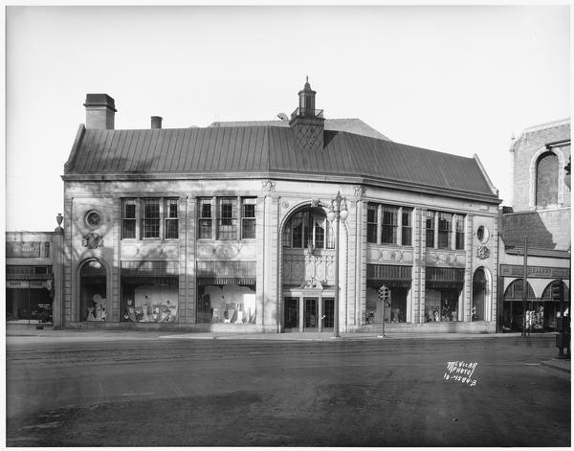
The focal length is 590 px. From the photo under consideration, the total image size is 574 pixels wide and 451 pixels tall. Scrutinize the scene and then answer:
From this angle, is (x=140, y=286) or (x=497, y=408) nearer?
(x=497, y=408)

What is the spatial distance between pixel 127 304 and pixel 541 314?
25327 mm

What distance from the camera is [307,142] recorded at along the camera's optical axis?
30.6 meters

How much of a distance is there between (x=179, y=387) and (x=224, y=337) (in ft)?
40.5

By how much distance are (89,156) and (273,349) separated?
14.5m

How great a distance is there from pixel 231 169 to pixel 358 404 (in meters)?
18.4

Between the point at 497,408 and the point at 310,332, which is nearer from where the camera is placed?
the point at 497,408

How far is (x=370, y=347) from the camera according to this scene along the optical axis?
2367 cm

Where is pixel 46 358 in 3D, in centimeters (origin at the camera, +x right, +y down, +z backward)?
(-743, 411, -1819)

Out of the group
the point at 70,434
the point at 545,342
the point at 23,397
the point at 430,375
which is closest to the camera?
the point at 70,434

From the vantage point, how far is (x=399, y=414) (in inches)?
482

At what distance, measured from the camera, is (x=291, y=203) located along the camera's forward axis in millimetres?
30047

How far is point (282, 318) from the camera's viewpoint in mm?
29938

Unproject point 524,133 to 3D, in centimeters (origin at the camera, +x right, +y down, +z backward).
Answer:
(768, -297, -1903)

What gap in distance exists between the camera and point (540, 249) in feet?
95.8

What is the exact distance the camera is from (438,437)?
11148 mm

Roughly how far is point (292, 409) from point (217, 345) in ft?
36.2

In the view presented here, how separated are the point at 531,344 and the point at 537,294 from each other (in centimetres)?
1123

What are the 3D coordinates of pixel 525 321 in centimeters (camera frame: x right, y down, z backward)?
(1373, 550, -3388)

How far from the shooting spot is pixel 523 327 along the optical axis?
33219 mm

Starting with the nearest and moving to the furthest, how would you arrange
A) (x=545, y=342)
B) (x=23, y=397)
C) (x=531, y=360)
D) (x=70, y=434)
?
1. (x=70, y=434)
2. (x=23, y=397)
3. (x=531, y=360)
4. (x=545, y=342)

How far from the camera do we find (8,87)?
45.0ft

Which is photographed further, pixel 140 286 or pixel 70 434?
pixel 140 286
